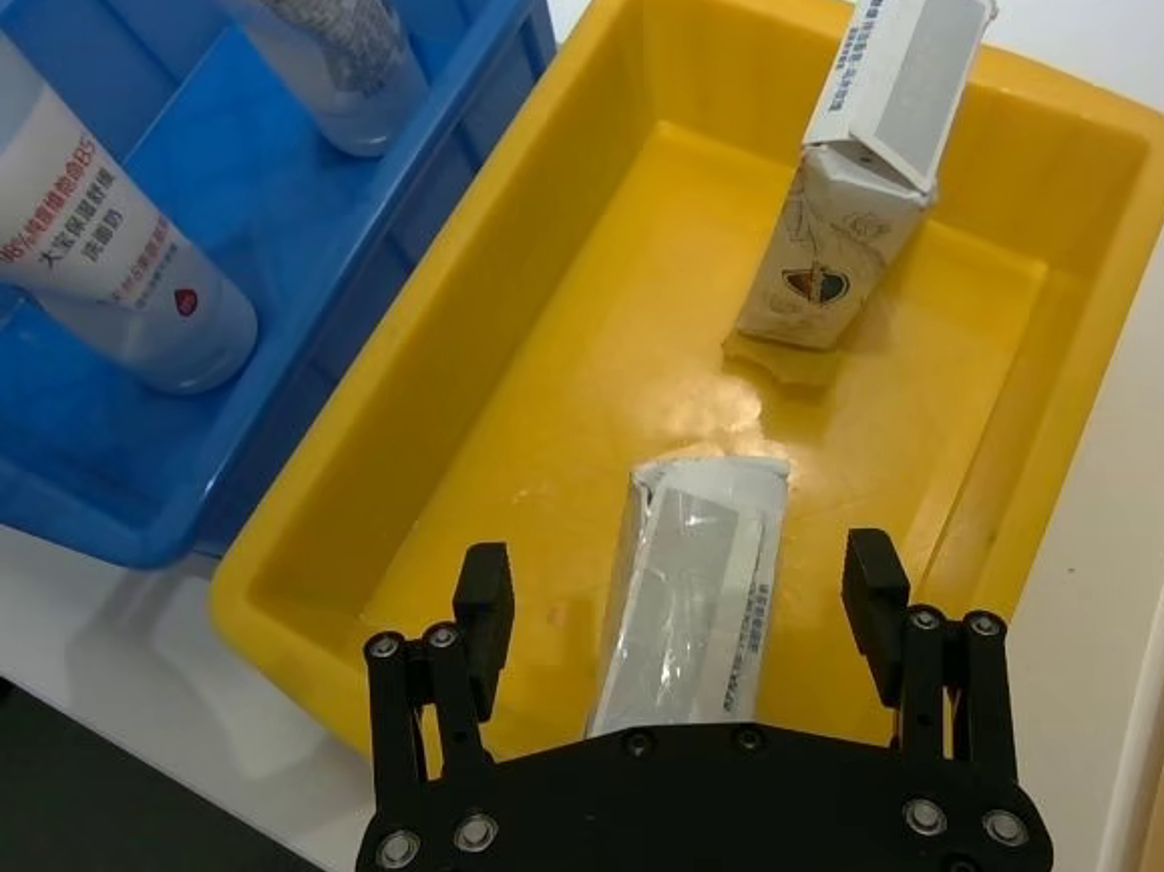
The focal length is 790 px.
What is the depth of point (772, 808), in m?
0.109
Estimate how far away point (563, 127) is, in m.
0.249
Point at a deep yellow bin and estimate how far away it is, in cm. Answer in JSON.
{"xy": [547, 358], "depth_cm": 28.7}
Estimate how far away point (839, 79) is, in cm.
18.7
